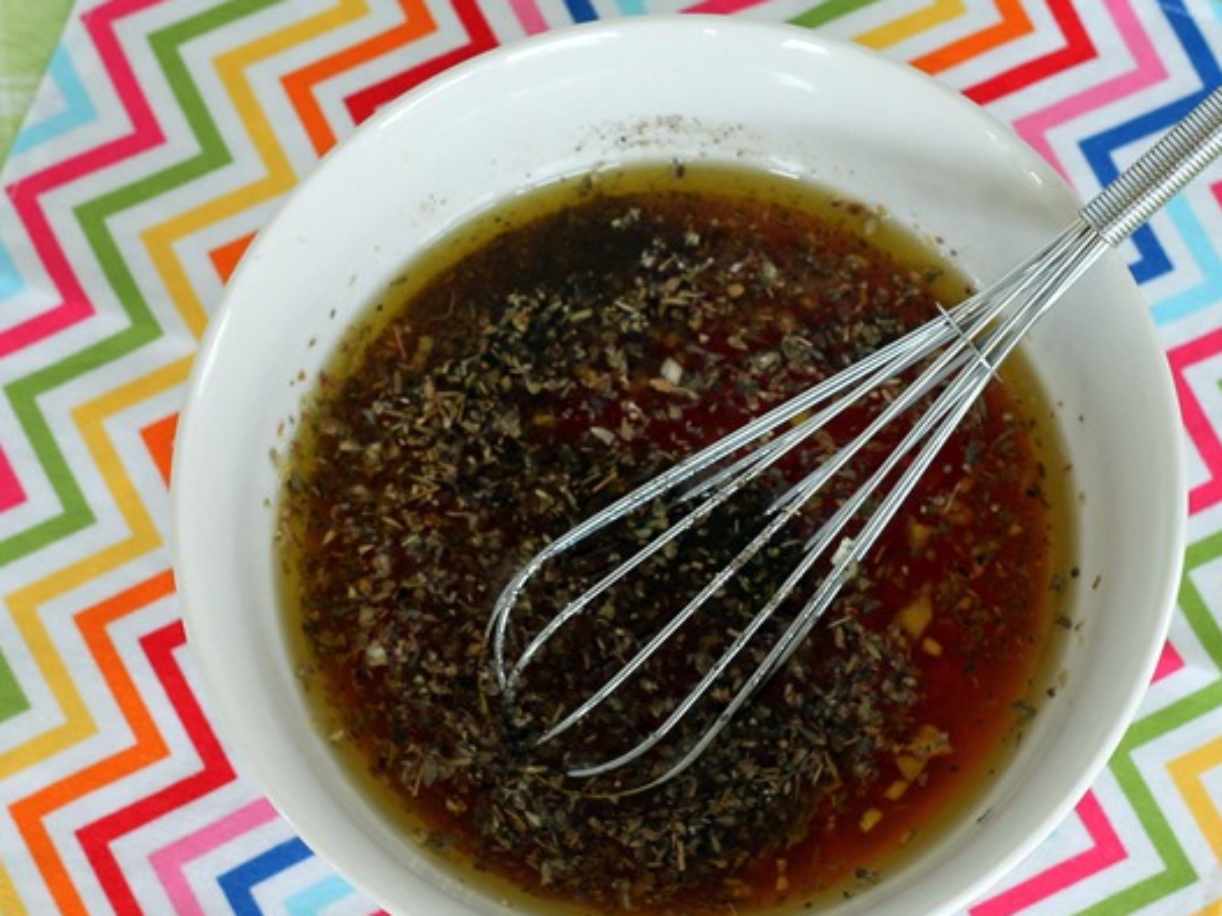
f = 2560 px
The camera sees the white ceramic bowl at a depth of 43.2cm.
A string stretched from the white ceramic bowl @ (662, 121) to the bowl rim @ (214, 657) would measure 11.7cm.
